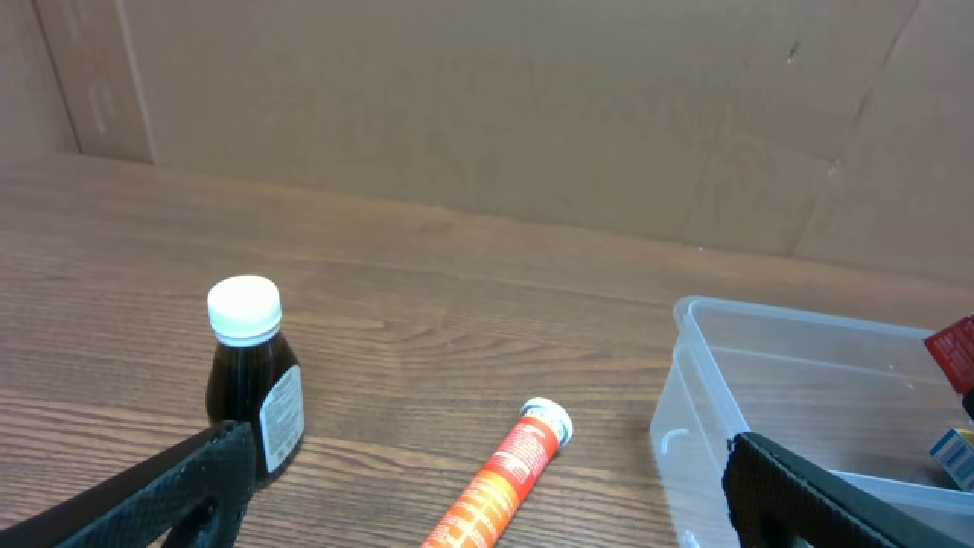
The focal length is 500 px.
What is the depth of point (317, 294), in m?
0.419
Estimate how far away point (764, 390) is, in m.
0.317
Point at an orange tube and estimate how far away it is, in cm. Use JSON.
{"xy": [475, 522], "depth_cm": 22.8}
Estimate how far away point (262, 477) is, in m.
0.253
